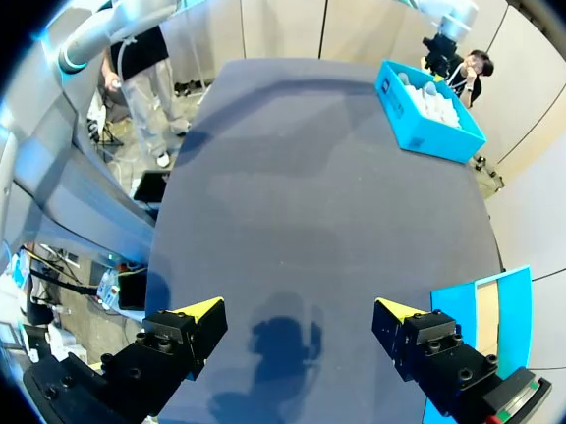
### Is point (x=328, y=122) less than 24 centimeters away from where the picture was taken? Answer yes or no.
No.

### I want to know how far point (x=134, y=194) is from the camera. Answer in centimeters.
That's 94.9 centimeters.

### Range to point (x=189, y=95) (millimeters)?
I'd estimate 1937 millimeters.

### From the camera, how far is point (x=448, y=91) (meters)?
Estimated at 0.523 meters.

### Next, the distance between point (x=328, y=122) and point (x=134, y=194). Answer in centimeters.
Best guess: 106.0 centimeters.

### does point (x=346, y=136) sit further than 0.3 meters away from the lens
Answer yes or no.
Yes.

